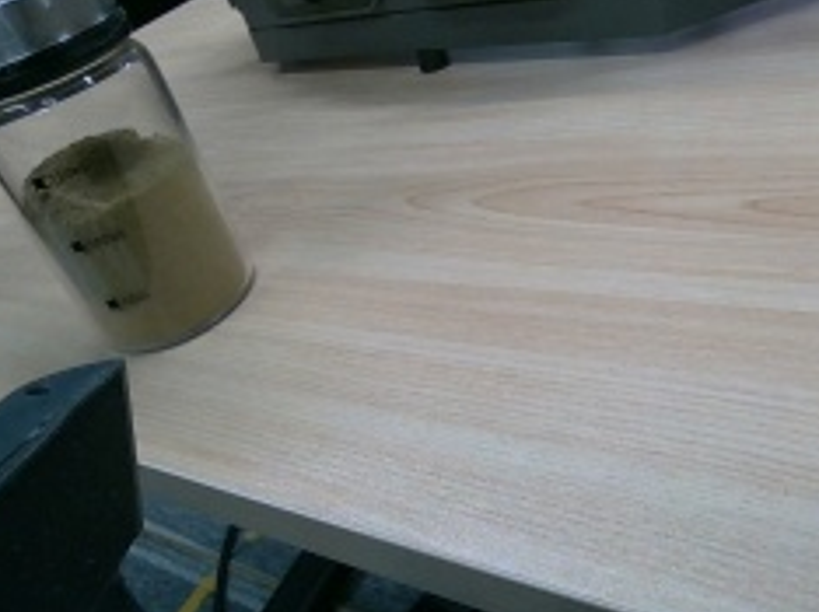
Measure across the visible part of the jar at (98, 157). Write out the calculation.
Actual size ≈ 4.7 cm
Opposite edges: (17, 207), (176, 111)
Size in the image = sqrt((176 - 17)^2 + (207 - 111)^2) = 186 px
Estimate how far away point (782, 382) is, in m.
0.140
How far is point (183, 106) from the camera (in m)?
0.428
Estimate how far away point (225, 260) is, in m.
0.217
